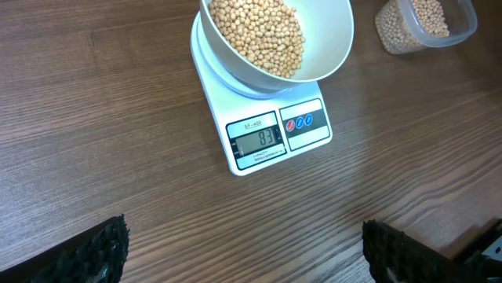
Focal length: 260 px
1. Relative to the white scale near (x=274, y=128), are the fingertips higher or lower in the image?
lower
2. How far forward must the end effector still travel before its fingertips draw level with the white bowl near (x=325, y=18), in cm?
26.4
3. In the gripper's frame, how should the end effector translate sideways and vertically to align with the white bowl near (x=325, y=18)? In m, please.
right 0.087, up 0.072
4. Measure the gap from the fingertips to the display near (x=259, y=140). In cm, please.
20.9
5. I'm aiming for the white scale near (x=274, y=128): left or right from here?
right
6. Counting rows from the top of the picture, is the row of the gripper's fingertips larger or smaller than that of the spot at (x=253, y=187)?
larger
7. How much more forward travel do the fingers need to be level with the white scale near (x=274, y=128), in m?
0.215
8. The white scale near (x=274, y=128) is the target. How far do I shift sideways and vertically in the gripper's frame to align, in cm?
right 2.8, down 4.9
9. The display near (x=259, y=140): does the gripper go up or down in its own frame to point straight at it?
down
